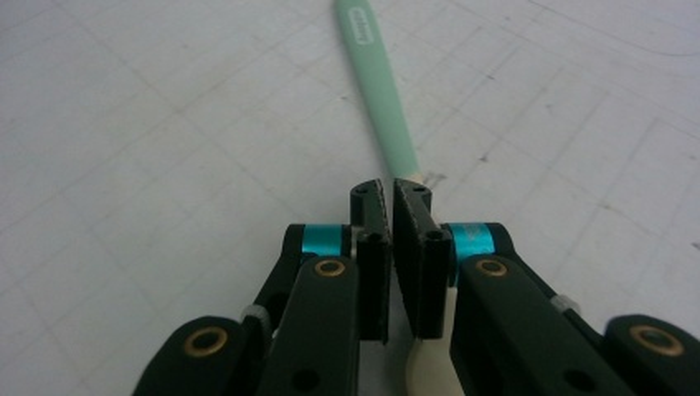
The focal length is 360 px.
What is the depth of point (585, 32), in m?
0.158
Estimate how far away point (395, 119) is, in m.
0.135
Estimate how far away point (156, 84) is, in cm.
14.4
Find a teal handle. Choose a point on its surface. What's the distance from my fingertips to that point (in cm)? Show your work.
Where the fingertips would meet: pixel (378, 218), depth ≈ 11.2 cm
Teal handle: pixel (364, 43), depth ≈ 15.5 cm
Forward = object depth − fingertip depth = 15.5 − 11.2 = 4.3 cm
Right of the fingertips ≈ -0.3 cm
Down from the fingertips ≈ -7.3 cm
Straight-line distance = √(forward² + right² + down²) = √(4.3² + (-0.3)² + (-7.3)²) = 8.5 cm
